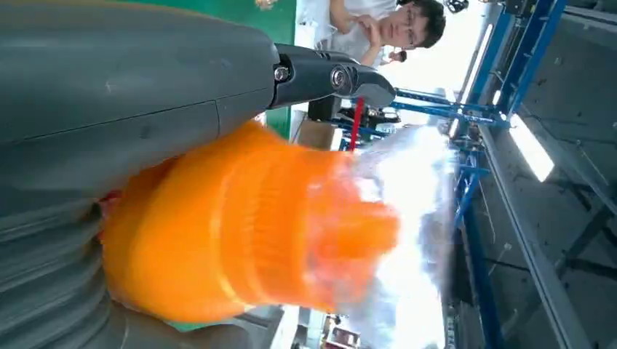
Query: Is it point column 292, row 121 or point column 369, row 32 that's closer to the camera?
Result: point column 292, row 121
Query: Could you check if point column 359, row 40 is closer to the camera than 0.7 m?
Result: No
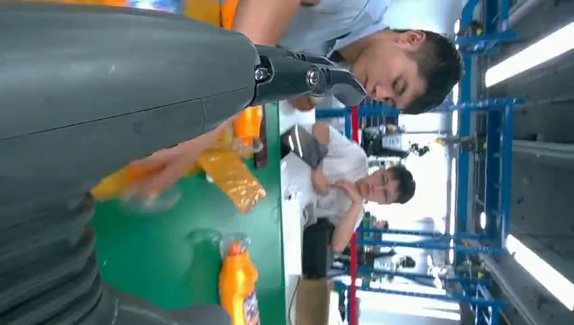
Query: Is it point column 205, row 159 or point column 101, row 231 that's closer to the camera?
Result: point column 101, row 231
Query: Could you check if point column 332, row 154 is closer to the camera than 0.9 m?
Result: No
